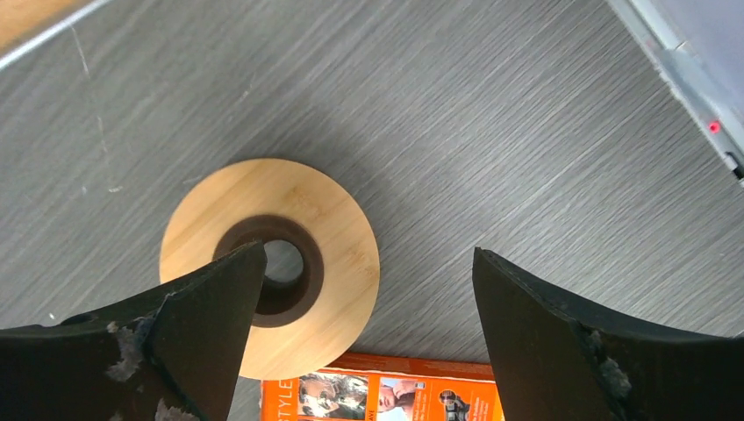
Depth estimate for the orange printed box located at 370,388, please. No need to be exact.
22 centimeters
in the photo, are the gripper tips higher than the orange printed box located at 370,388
yes
